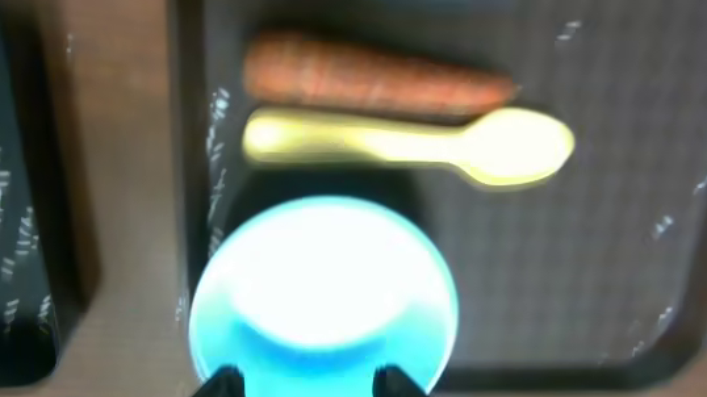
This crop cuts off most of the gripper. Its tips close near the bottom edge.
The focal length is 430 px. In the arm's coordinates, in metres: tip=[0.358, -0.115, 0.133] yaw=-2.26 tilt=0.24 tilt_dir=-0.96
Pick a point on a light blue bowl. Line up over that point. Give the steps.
Light blue bowl: at (306, 375)
Going straight down, the gripper lands at: (287, 242)
Offset right in the image: about 0.011 m
Offset up in the image: about -0.071 m
Image right, in the arm's axes = (cos(yaw), sin(yaw)) = (cos(-2.26), sin(-2.26)) = (-0.636, -0.772)
Image up, in the arm's axes = (-sin(yaw), cos(yaw)) = (0.772, -0.636)
Move = offset right * image right + offset up * image up = 0.011 * (-0.636, -0.772) + (-0.071) * (0.772, -0.636) = (-0.062, 0.037) m
New position = tip + move = (0.358, -0.115) + (-0.062, 0.037) = (0.296, -0.078) m
Distance to move = sqrt((-0.062)^2 + 0.037^2) = 0.072 m
Lined up to begin with (within 0.02 m)? 0.072 >= 0.02, so no
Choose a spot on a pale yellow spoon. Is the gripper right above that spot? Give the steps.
Pale yellow spoon: at (507, 150)
Going straight down, the gripper lands at: (287, 242)
Offset right in the image: about 0.109 m
Offset up in the image: about 0.050 m
Image right, in the arm's axes = (cos(yaw), sin(yaw)) = (cos(-2.26), sin(-2.26)) = (-0.636, -0.772)
Image up, in the arm's axes = (-sin(yaw), cos(yaw)) = (0.772, -0.636)
Move = offset right * image right + offset up * image up = 0.109 * (-0.636, -0.772) + 0.050 * (0.772, -0.636) = (-0.031, -0.116) m
New position = tip + move = (0.358, -0.115) + (-0.031, -0.116) = (0.327, -0.231) m
Distance to move = sqrt((-0.031)^2 + (-0.116)^2) = 0.120 m
Lined up (within 0.02 m)? 0.120 >= 0.02, so no
